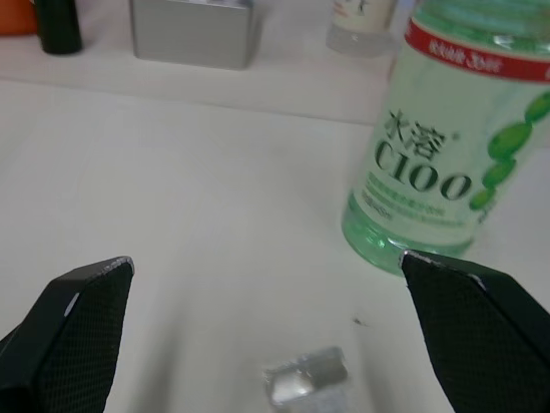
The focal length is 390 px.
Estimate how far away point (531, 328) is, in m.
0.063
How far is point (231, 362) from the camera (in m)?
0.147
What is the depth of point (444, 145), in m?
0.145
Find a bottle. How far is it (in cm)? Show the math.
Pixel: (466, 110)
Opposite edges: (383, 106), (527, 156)
Apparent size = sqrt((527 - 383)**2 + (156 - 106)**2) = 152 px
Actual size ~ 5.7 cm
Depth = focal length * actual size / apparent size = 390 * 5.7 / 152 = 14.6 cm
